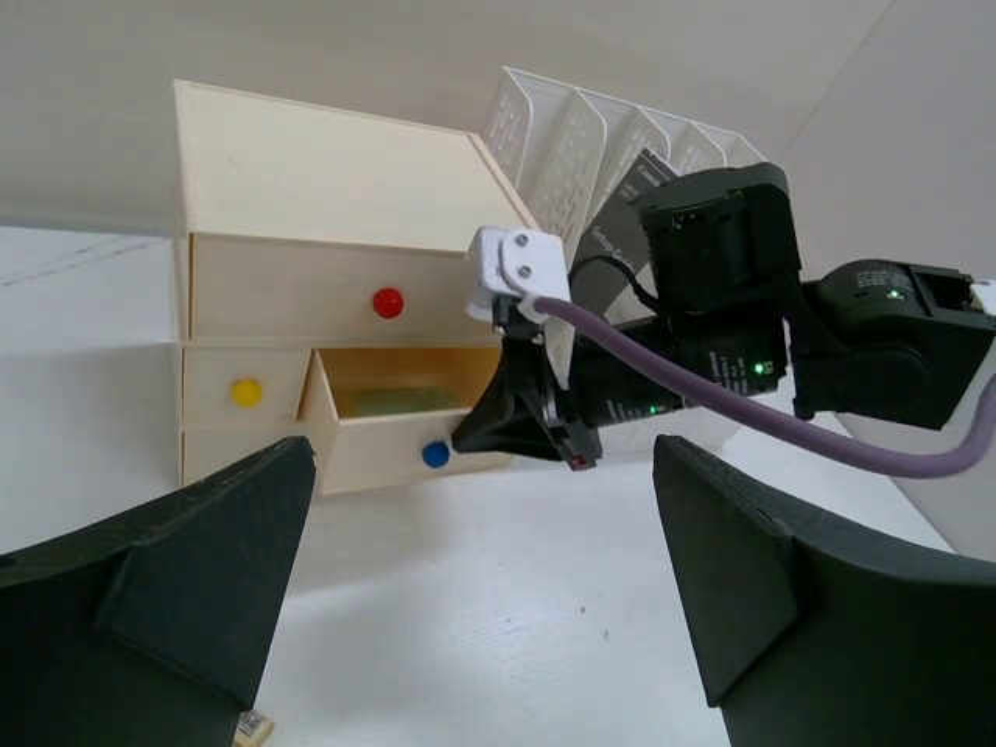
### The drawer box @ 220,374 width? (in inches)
about 2.8 inches

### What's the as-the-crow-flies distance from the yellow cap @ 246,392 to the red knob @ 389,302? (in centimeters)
about 11.1 centimeters

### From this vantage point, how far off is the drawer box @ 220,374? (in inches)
about 14.9 inches

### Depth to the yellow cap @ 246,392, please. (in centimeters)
about 39.1 centimeters

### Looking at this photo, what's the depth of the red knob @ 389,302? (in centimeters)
about 37.7 centimeters

